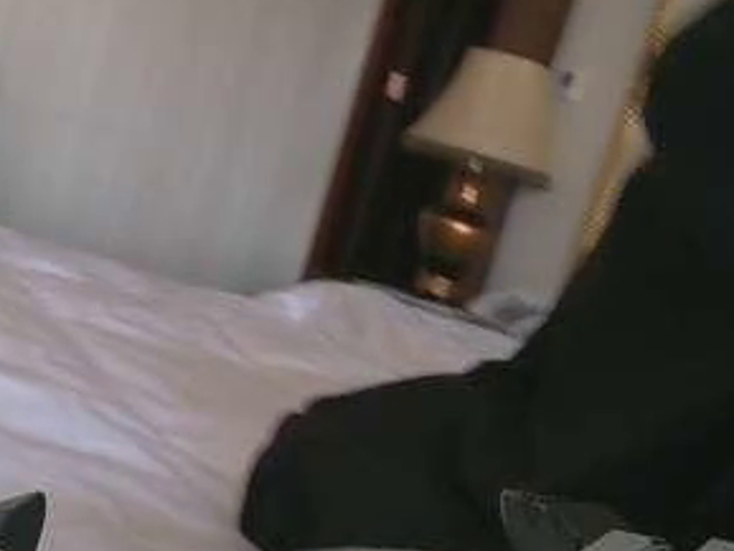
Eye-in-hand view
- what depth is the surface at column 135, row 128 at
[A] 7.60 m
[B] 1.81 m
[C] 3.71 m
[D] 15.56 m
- [C] 3.71 m
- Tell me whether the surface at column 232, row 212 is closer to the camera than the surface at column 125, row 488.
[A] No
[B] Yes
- [A] No
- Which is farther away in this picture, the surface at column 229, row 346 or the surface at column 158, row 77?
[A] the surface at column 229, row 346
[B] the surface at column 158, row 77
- [B] the surface at column 158, row 77
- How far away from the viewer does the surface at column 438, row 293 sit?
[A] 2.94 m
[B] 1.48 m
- [A] 2.94 m
